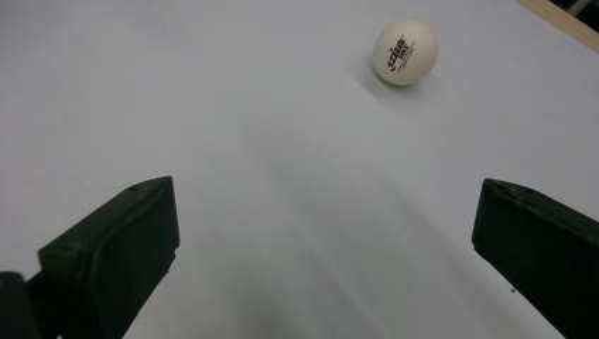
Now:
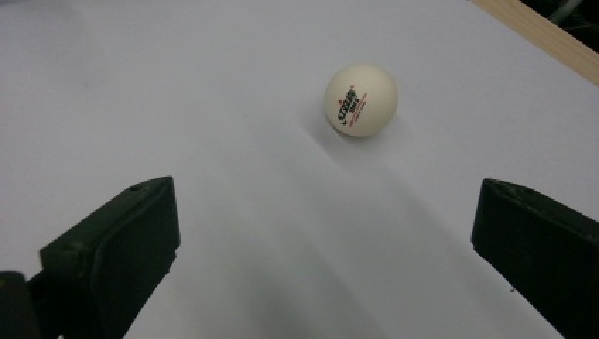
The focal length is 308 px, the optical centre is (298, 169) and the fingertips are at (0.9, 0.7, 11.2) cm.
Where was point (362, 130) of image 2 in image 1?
[405, 79]
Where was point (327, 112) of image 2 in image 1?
[374, 62]
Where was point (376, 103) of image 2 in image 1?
[422, 51]
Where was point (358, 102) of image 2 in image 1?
[407, 49]
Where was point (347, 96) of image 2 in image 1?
[398, 44]
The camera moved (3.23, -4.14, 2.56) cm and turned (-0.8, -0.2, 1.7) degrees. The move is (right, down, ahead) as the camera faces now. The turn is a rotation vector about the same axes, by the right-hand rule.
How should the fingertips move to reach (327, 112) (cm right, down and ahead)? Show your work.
In image 1: (374, 62)
Lens distortion: small
Corrected for the turn = (374, 62) rotated by (0.8, 0.2, -1.7) degrees = (372, 55)
Parallax in y = 55 - 112 = -57 px
Pixels from centre = 55 - 169 = -114 px
Depth = (focal length * move down - pixels from centre * move ahead) / parallax = (308 * (-4.14) - (-114) * 2.56) / (-57) = (-1275.12 - (-291.84)) / (-57) = -983.28 / (-57) = 17.3 cm
Right of the camera = (x - centre x) * depth / focal length = (327 - 298) * 17.3 / 308 = 1.6 cm
Down from the camera = (y - centre y) * depth / focal length = (112 - 169) * 17.3 / 308 = -3.2 cm
Offset = (right, down, depth) - fingertips = (1.6, -3.2, 17.3) - (0.9, 0.7, 11.2) = (0.7, -3.9, 6.1) cm
Between the fingers? no
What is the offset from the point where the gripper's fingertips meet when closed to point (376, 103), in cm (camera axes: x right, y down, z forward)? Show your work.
In image 1: (422, 51)
Lens distortion: small
Corrected for the turn = (422, 51) rotated by (0.8, 0.2, -1.7) degrees = (420, 42)
Parallax in y = 42 - 103 = -61 px
Pixels from centre = 42 - 169 = -127 px
Depth = (focal length * move down - pixels from centre * move ahead) / parallax = (308 * (-4.14) - (-127) * 2.56) / (-61) = (-1275.12 - (-325.12)) / (-61) = -950 / (-61) = 15.6 cm
Right of the camera = (x - centre x) * depth / focal length = (376 - 298) * 15.6 / 308 = 4.0 cm
Down from the camera = (y - centre y) * depth / focal length = (103 - 169) * 15.6 / 308 = -3.3 cm
Offset = (right, down, depth) - fingertips = (4.0, -3.3, 15.6) - (0.9, 0.7, 11.2) = (3.1, -4.0, 4.4) cm
Between the fingers? no
